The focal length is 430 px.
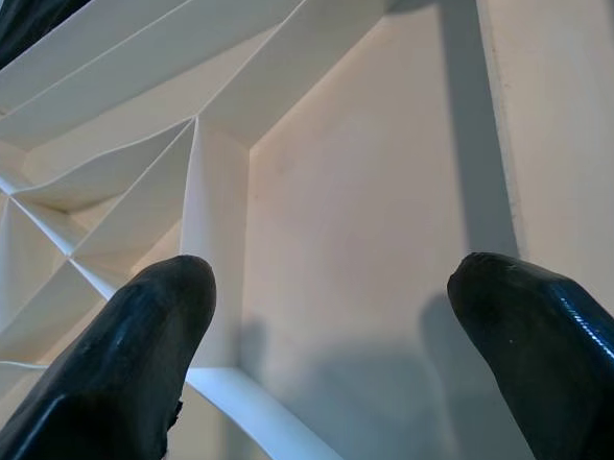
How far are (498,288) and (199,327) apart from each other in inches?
2.43

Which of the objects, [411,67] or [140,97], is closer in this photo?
[411,67]

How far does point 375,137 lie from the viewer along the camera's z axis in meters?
0.17

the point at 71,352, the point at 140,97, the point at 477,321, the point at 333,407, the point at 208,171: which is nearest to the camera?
the point at 71,352

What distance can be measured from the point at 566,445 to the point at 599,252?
6.0cm

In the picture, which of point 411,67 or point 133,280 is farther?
point 411,67

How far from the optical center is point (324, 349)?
0.15 m

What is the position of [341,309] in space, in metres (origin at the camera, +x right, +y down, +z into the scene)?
(0.013, 0.028, 0.150)

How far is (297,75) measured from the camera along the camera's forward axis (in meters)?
0.20

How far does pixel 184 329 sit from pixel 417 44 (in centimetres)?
15.1

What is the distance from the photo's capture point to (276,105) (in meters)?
0.20

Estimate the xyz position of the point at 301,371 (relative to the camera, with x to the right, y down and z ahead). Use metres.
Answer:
(-0.002, 0.051, 0.152)

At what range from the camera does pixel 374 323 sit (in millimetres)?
140

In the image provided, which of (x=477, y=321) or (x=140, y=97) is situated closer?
(x=477, y=321)

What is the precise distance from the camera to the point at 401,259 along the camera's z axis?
0.469ft

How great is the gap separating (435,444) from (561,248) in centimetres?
6.4

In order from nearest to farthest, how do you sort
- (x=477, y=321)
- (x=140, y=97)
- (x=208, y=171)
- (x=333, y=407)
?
(x=477, y=321)
(x=333, y=407)
(x=208, y=171)
(x=140, y=97)

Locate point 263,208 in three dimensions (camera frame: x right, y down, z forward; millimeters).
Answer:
(-19, -10, 194)

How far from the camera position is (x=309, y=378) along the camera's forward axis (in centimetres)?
15.0

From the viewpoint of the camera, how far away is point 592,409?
60mm

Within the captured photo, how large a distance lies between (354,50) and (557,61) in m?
0.09

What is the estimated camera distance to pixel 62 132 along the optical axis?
31.0 centimetres
